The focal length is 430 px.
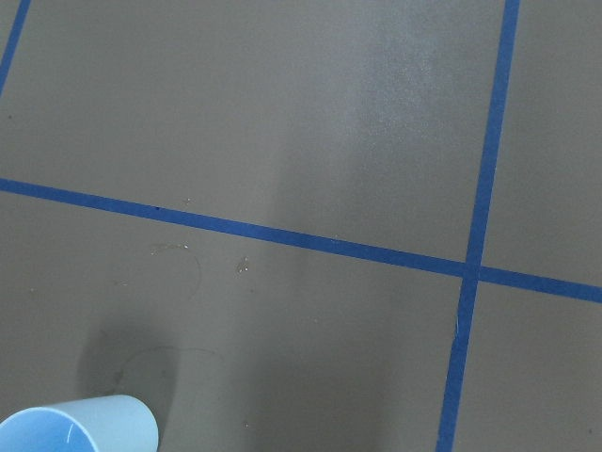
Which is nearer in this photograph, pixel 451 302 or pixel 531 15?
pixel 451 302

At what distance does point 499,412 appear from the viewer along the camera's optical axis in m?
0.273

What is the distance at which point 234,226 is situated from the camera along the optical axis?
31.5 centimetres

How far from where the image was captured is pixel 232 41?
1.111 feet

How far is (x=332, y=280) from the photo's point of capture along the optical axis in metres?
0.300

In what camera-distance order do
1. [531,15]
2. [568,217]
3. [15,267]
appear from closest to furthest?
[568,217]
[531,15]
[15,267]

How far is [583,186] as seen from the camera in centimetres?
28.5

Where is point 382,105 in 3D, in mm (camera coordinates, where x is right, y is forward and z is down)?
(59, 313, -85)

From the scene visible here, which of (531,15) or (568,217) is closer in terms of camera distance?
(568,217)

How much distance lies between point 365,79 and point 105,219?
0.728 ft

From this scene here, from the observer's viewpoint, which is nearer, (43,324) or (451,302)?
(451,302)

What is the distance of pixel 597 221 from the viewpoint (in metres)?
0.281

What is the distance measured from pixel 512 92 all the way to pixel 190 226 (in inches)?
9.74

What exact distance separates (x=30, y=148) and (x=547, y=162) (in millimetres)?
390

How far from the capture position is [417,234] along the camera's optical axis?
296 millimetres

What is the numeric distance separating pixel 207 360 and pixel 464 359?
0.567 feet

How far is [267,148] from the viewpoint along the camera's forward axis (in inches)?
12.64

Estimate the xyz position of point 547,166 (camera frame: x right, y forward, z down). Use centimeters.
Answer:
(16.5, 29.0, -3.9)

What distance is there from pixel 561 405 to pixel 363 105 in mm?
235

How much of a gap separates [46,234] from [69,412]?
15.9 cm

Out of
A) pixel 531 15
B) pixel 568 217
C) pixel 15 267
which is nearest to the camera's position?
pixel 568 217

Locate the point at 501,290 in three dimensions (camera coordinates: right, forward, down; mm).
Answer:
(131, 283, 43)

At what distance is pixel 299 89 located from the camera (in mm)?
324
